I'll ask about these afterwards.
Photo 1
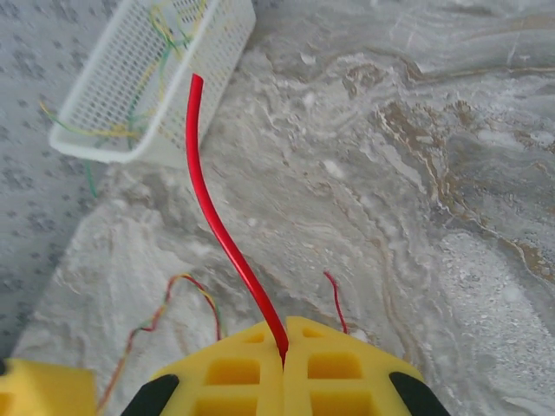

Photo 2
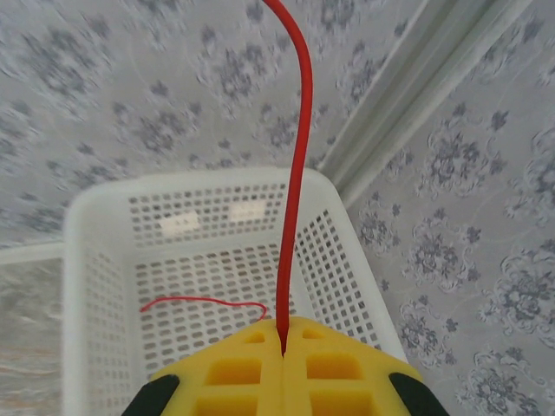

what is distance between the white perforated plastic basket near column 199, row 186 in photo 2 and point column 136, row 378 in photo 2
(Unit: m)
0.19
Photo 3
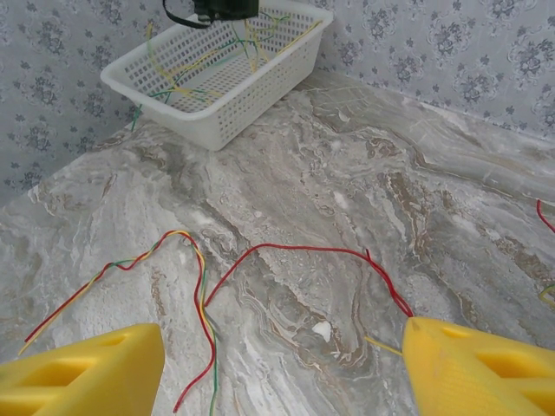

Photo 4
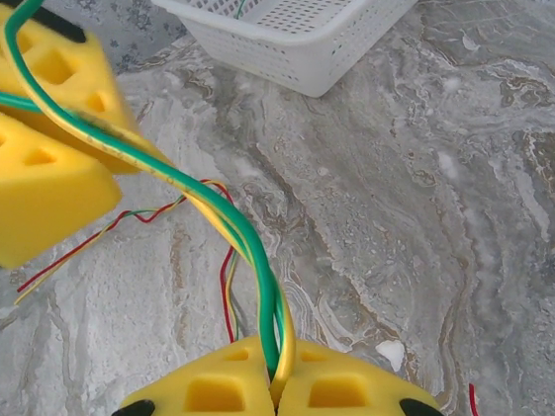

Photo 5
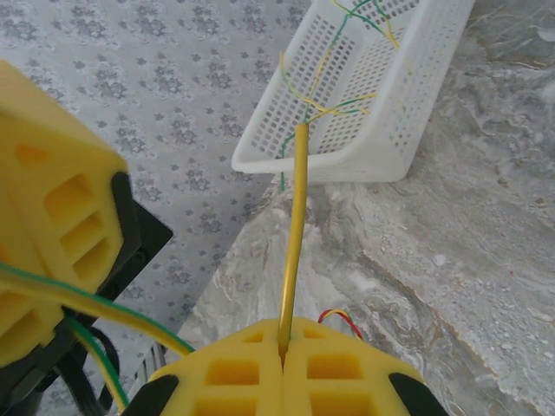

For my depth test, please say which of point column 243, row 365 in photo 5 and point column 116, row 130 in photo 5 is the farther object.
point column 116, row 130 in photo 5
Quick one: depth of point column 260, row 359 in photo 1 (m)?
0.07
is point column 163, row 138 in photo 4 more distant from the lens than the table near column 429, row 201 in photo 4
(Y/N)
Y.
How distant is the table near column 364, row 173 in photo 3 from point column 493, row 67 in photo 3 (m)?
0.24
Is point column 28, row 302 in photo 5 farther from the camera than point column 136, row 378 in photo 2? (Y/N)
N.
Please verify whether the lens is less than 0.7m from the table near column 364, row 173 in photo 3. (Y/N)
Y.
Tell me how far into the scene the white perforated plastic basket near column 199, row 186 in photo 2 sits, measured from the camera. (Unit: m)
0.34
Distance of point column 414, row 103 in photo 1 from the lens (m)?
0.35
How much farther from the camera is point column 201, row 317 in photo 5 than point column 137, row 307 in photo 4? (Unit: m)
0.22
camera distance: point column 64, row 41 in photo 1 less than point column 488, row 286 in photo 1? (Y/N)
N.
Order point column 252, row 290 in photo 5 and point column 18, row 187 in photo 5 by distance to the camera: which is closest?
point column 18, row 187 in photo 5
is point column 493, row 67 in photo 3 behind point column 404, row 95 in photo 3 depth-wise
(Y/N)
N.
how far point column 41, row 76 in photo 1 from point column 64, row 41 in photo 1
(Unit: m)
0.07
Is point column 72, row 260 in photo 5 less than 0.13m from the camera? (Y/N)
Y.
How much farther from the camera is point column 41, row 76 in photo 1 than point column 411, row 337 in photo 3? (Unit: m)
0.47
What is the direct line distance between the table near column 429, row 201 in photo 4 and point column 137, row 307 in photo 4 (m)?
0.27
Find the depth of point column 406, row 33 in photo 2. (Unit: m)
0.26
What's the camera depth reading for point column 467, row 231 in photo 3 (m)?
0.41
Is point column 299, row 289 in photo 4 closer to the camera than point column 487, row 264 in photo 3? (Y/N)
Y.
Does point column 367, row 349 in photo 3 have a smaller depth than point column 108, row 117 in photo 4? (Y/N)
N.
